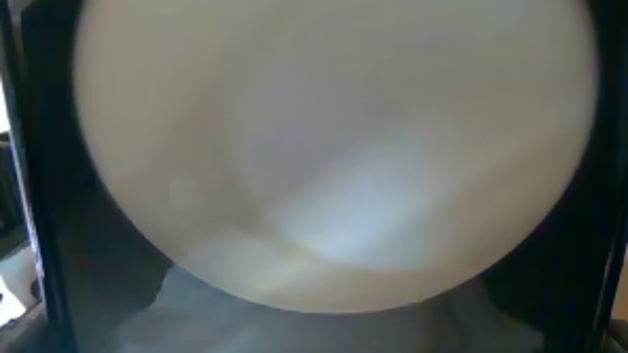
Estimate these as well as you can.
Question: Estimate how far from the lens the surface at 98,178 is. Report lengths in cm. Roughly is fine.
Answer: The depth is 8 centimetres.

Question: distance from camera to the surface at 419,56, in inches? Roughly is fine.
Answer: I'd estimate 3 inches.

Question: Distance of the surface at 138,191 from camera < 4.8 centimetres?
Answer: No

